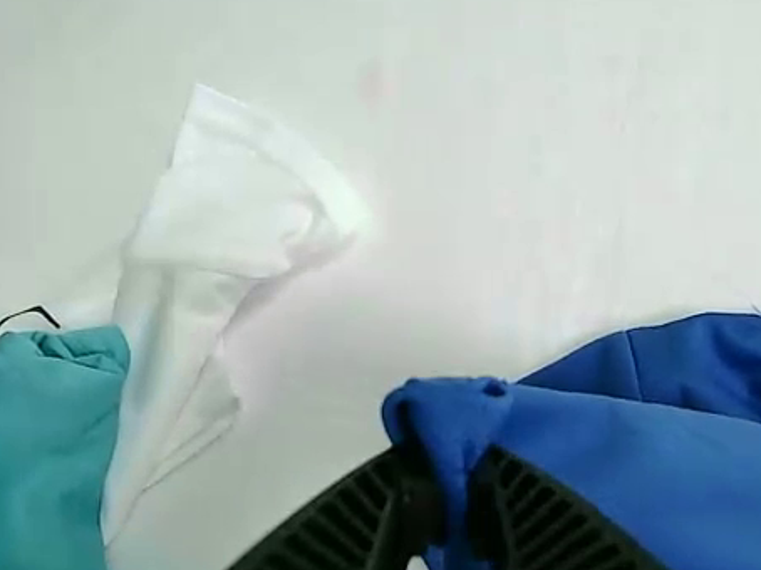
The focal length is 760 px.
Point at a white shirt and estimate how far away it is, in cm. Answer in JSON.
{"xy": [225, 269], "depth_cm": 30.1}
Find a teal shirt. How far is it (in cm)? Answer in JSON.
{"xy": [22, 503], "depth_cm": 28.2}
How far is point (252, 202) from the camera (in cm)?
31.8
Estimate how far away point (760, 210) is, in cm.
28.5
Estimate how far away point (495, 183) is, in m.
0.314
